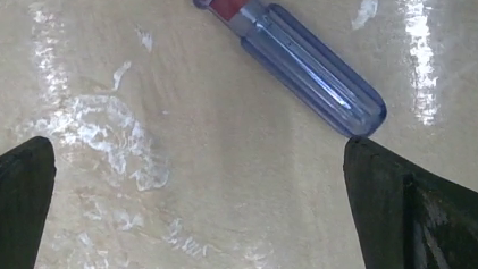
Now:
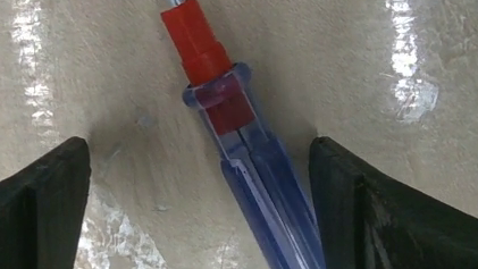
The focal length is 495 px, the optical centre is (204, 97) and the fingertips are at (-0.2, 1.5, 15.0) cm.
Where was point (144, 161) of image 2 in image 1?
[148, 74]
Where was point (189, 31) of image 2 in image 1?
out of view
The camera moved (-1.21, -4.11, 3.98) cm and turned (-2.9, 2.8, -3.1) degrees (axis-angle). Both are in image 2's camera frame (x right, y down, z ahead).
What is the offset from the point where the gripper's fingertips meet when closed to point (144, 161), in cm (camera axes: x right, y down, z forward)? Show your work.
Same point in image 1: (148, 74)
Lens distortion: small
Without the rotation = (148, 74) rotated by (2.9, -2.8, 3.1) degrees = (125, 45)
Shift in y = 45 - 161 = -116 px
Pixels from centre = 45 - 97 = -52 px
Depth = (focal length * move down - pixels from centre * move ahead) / shift = (495 * (-4.11) - (-52) * 3.98) / (-116) = (-2034.45 - (-206.96)) / (-116) = -1827.49 / (-116) = 15.8 cm
Right of the camera = (x - centre x) * depth / focal length = (144 - 204) * 15.8 / 495 = -1.9 cm
Down from the camera = (y - centre y) * depth / focal length = (161 - 97) * 15.8 / 495 = 2.0 cm
Offset = (right, down, depth) - fingertips = (-1.9, 2.0, 15.8) - (-0.2, 1.5, 15.0) = (-1.7, 0.5, 0.8) cm
Between the fingers? yes
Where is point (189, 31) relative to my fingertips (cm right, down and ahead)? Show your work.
Same point in image 1: out of view, so can't triangulate
Estimated depth ≈ 13.8 cm
Right of the camera = (x - centre x) * depth / focal length = (189 - 204) * 13.8 / 495 = -0.4 cm
Down from the camera = (y - centre y) * depth / focal length = (31 - 97) * 13.8 / 495 = -1.8 cm
Offset = (right, down, depth) - fingertips = (-0.4, -1.8, 13.8) - (-0.2, 1.5, 15.0) = (-0.2, -3.3, -1.2) cm
Between the fingers? no
